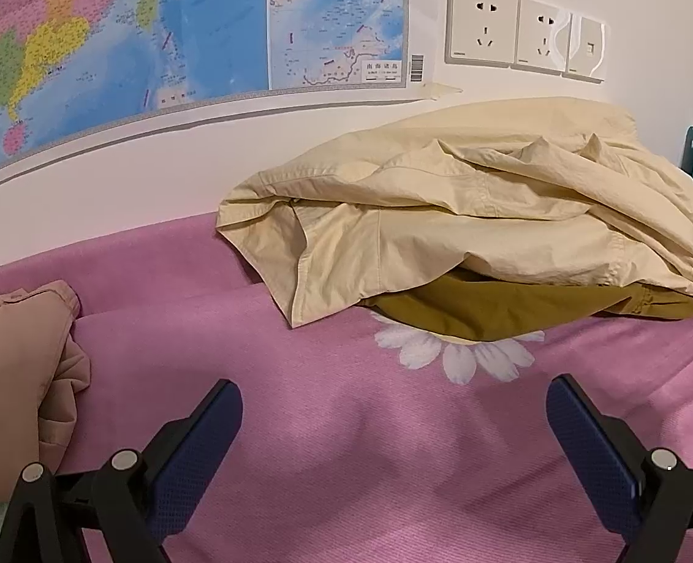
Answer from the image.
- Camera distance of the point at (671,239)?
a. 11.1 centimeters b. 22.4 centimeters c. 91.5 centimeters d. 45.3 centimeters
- b.
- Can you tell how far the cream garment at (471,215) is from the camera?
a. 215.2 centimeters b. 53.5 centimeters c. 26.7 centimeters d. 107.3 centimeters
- c.
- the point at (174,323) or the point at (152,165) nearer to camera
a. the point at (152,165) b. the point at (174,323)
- b.
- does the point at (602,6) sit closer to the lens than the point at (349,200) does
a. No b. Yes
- a.
